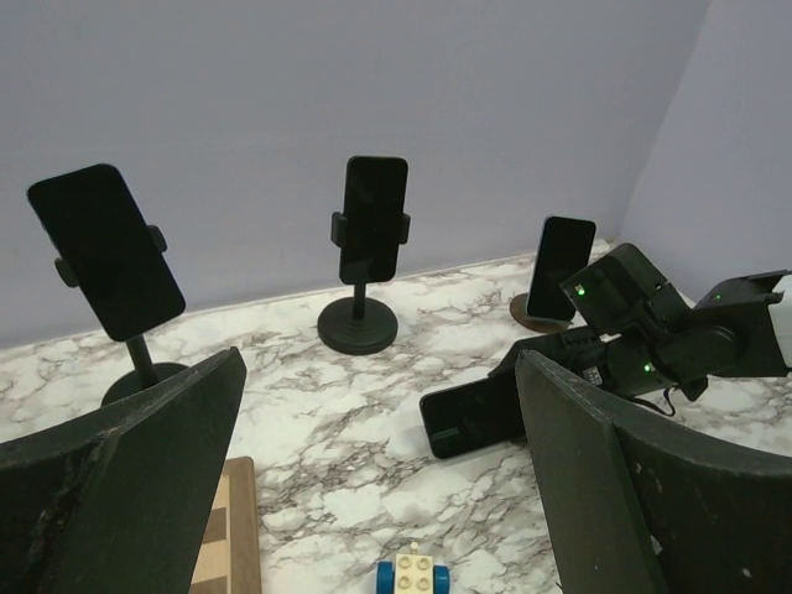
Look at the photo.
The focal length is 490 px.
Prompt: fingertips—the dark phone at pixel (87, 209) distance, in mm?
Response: 367

